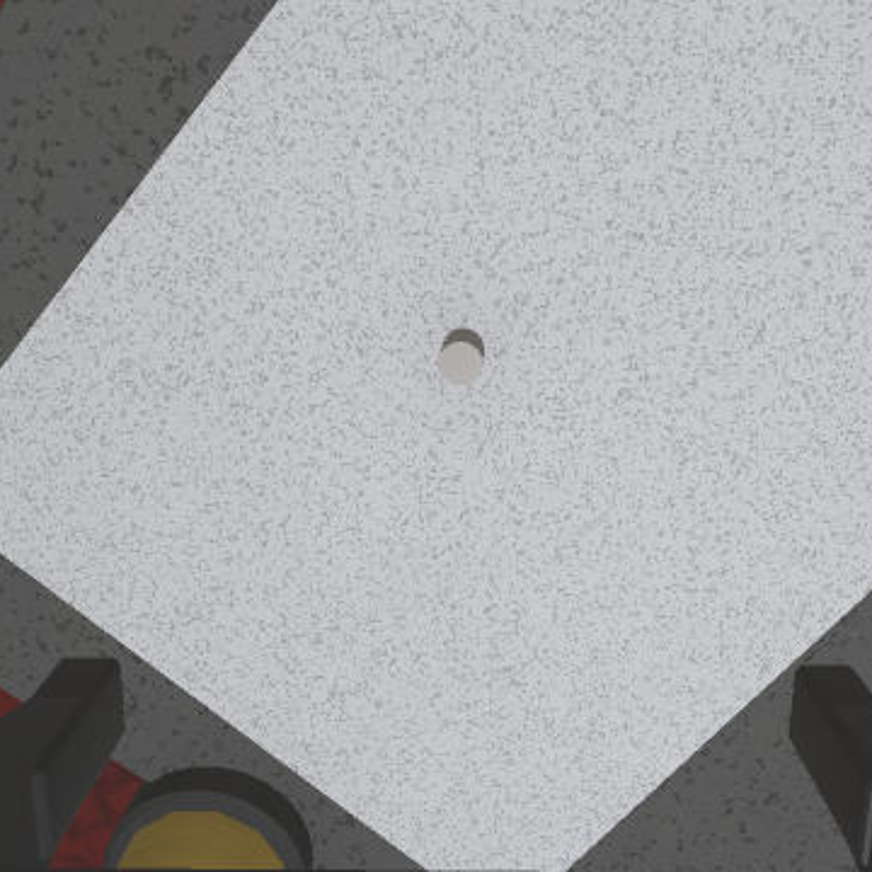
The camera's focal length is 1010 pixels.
[request] Looking at the fingertips, which is closer: the spot at (466, 732) or the cap? Reply in plain English.
[reply] Out of the spot at (466, 732) and the cap, the TCP is closer to the cap.
